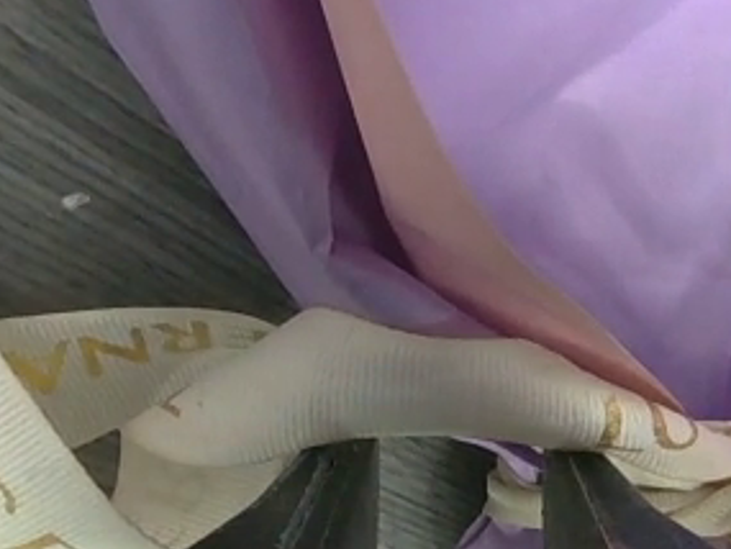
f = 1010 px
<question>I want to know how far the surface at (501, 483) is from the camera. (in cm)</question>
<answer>~17.6 cm</answer>
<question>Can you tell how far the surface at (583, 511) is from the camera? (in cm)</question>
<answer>~10.6 cm</answer>
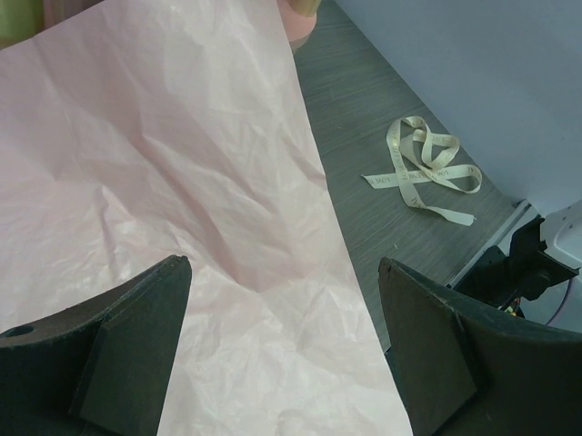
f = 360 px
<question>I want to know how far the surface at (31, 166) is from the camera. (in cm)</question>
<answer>~38.5 cm</answer>
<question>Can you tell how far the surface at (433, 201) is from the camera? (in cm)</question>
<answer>~65.0 cm</answer>
